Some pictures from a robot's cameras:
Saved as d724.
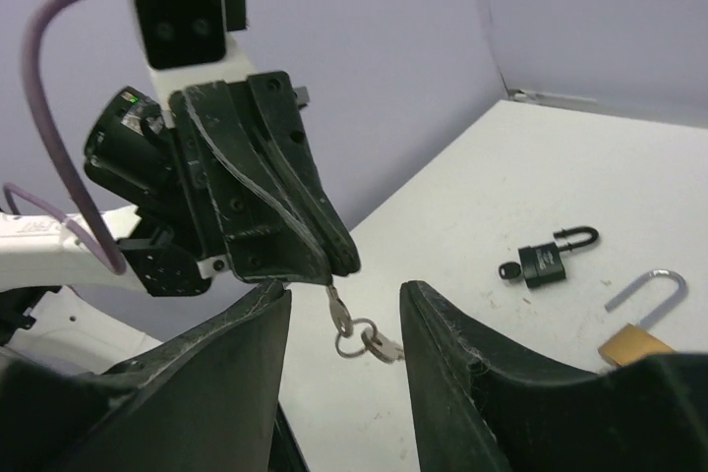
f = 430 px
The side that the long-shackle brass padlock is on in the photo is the right.
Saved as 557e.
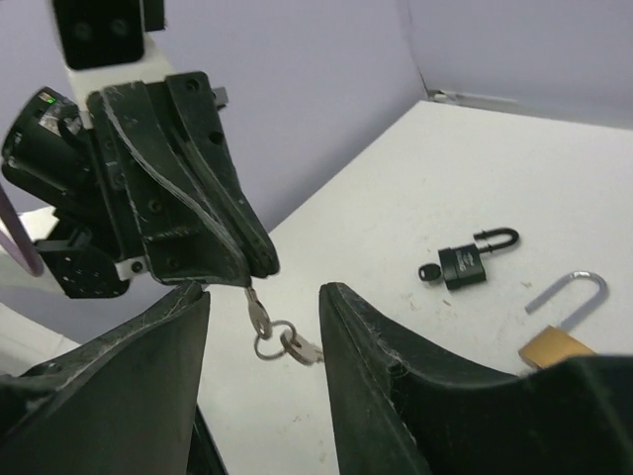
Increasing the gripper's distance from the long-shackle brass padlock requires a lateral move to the left.
